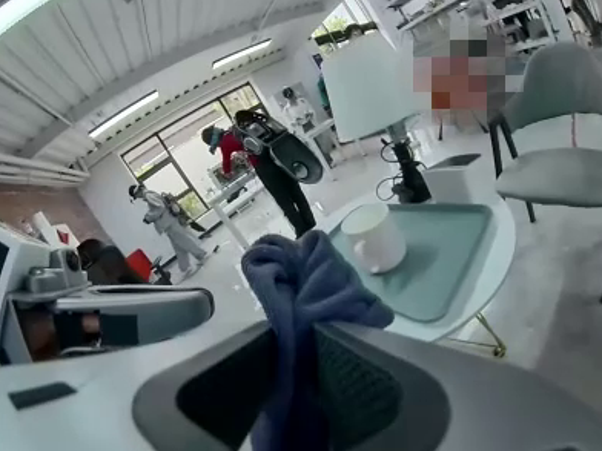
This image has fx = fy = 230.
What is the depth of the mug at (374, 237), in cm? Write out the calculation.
Real size ~ 7.6 cm
Endpoints: (353, 250), (396, 226)
Apparent size = sqrt((396 - 353)**2 + (250 - 226)**2) = 49 px
Distance = focal length * real size / apparent size = 230 * 7.6 / 49 = 35.7 cm
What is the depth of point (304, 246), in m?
0.122
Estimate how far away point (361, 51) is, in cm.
36.7
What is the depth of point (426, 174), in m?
0.398
